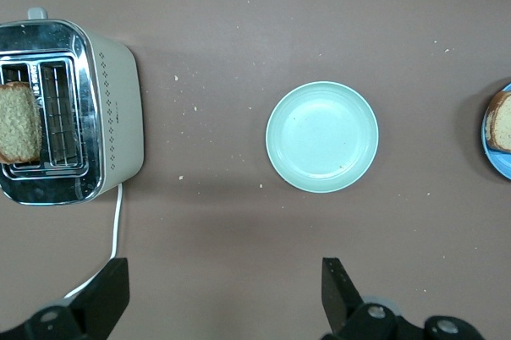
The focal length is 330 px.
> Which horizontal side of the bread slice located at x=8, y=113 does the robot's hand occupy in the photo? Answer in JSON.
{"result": "right"}
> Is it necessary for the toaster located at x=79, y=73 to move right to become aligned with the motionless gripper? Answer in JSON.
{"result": true}
